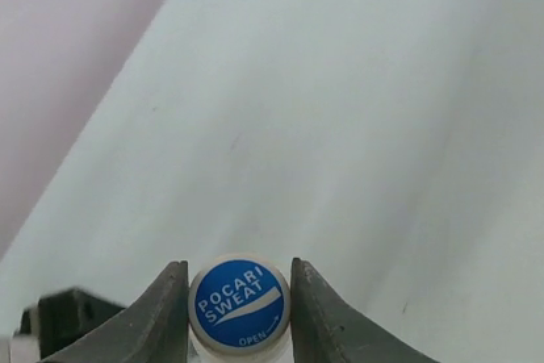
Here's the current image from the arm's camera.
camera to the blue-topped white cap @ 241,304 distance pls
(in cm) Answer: Roughly 12.8cm from the viewpoint.
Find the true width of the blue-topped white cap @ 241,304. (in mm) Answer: My estimate is 25mm.
